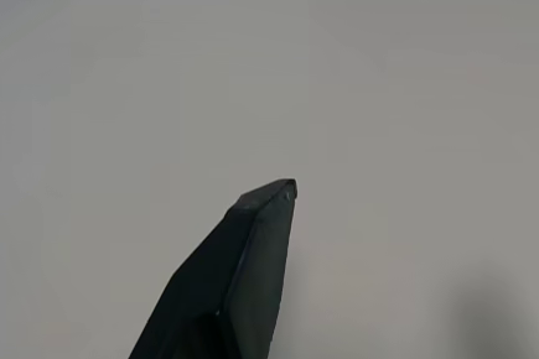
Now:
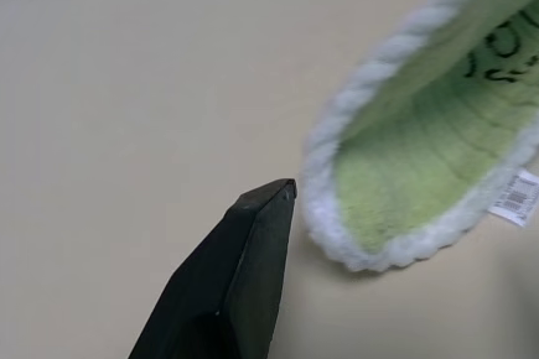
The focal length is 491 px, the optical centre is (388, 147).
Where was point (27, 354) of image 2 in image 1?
hidden
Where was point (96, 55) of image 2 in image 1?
[177, 42]
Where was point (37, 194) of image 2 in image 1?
[176, 141]
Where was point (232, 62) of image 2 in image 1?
[296, 49]
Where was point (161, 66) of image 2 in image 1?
[238, 51]
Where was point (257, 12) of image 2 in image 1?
[302, 13]
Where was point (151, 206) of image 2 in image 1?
[274, 147]
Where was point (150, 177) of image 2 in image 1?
[264, 128]
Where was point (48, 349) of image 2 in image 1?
hidden
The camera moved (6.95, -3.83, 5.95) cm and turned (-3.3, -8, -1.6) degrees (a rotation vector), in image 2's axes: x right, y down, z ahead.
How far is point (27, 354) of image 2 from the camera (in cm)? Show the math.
Match in image 1: hidden, so can't triangulate
Estimated depth ≈ 14.7 cm
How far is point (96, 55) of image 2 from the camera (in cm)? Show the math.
Match in image 1: (177, 42)
Lens distortion: small
Corrected for the turn = (177, 42) rotated by (3.3, 8, 1.6) degrees = (255, 13)
Disparity in x = 255 − 96 = 159 px
Pixels from centre = 255 − 388 = -133 px
Depth = (focal length × move right − pixels from centre × move ahead) / disparity = (491 × 6.95 − (-133) × 5.95) / 159 = (3412.45 − (-791.35)) / 159 = 4203.8 / 159 = 26.4 cm
